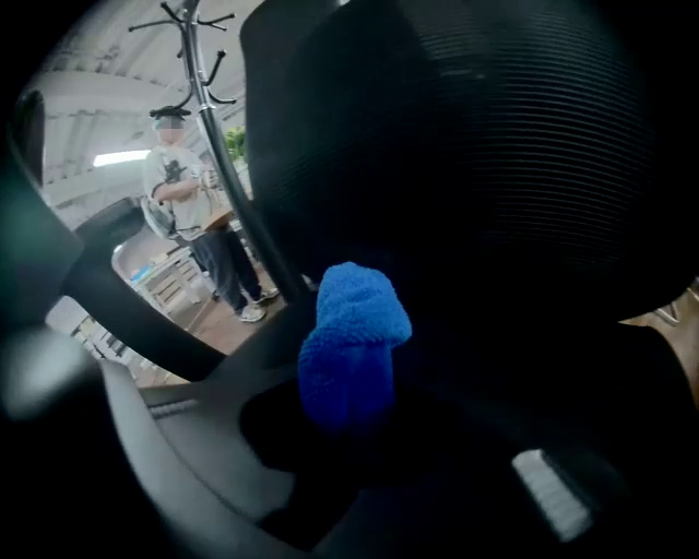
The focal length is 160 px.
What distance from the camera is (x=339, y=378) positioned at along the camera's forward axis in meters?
0.06

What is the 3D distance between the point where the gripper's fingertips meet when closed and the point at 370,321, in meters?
0.05

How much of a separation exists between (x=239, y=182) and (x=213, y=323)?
5.111ft

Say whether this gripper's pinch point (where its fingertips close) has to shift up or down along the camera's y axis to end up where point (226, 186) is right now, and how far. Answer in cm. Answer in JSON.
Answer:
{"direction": "up", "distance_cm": 26.8}

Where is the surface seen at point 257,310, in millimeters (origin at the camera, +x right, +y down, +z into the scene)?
(-730, 260, 1154)

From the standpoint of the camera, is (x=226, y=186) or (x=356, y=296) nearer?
(x=356, y=296)

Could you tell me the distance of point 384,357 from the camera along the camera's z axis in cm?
6.8

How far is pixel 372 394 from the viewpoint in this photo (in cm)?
6.2

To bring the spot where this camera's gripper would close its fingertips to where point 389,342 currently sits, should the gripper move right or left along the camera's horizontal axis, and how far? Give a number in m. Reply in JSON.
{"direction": "right", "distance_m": 0.023}

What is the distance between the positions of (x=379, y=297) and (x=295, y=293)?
0.45m

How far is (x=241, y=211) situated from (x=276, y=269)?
17.7cm

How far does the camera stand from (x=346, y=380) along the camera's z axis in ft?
0.20

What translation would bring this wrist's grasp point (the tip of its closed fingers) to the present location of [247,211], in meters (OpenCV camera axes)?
(-0.251, -0.214, 0.244)

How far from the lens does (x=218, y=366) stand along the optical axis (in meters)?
0.15

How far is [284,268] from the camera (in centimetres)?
45.7

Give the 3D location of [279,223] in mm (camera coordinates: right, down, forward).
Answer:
(-79, -58, 164)

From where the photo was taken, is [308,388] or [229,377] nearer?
[308,388]

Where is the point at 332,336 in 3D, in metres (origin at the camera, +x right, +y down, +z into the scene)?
(-0.008, 0.024, 0.064)

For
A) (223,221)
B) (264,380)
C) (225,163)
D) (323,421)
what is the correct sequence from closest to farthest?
(323,421) → (264,380) → (225,163) → (223,221)

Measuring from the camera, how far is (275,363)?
0.15 metres

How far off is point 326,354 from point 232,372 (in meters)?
0.16

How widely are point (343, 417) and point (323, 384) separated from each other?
18 mm

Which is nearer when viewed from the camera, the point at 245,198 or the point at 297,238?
the point at 297,238

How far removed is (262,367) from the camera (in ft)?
0.47

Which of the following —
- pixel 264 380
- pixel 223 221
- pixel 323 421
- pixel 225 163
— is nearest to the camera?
pixel 323 421

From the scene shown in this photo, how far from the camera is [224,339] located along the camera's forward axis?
1.05 m

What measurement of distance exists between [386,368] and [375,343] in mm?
14
